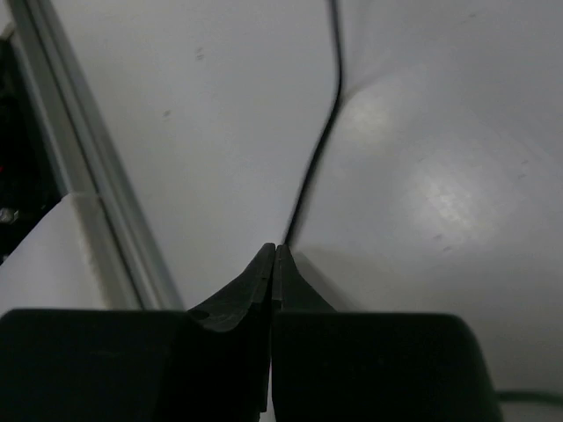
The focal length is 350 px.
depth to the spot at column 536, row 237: 11.6 cm
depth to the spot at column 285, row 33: 17.8 cm
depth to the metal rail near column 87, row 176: 23.8 cm
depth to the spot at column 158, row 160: 20.6 cm
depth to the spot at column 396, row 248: 13.6 cm
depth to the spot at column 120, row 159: 22.3 cm
